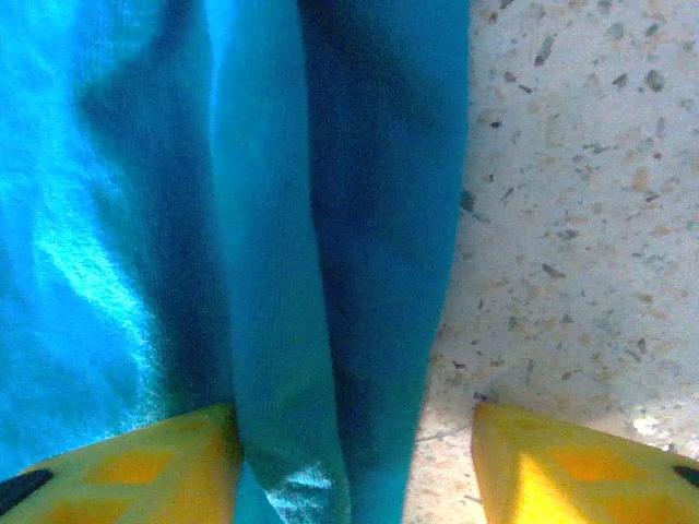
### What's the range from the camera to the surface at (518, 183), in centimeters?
7.8 cm

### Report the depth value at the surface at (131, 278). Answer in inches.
3.8 in

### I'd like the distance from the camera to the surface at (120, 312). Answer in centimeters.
10.0 cm

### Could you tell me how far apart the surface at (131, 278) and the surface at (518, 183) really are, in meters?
0.085 m

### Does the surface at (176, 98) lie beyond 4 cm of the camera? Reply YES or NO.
YES

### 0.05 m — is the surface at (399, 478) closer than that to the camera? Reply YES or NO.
NO

